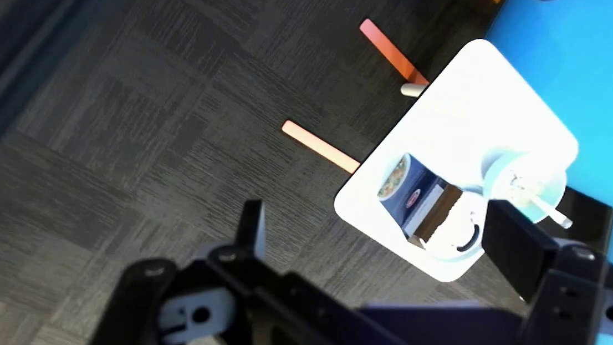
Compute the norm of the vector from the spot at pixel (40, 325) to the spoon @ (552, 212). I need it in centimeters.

They're about 163.5cm apart.

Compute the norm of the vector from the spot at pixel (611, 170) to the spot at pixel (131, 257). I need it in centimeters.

They're about 148.8cm apart.

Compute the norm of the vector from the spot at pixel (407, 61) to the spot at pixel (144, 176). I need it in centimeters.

They're about 94.4cm apart.

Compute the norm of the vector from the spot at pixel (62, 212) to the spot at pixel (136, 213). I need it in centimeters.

They're about 23.1cm apart.

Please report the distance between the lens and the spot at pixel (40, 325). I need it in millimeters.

About 1443mm.

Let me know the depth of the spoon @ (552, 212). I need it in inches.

The camera is 31.6in from the spoon @ (552, 212).

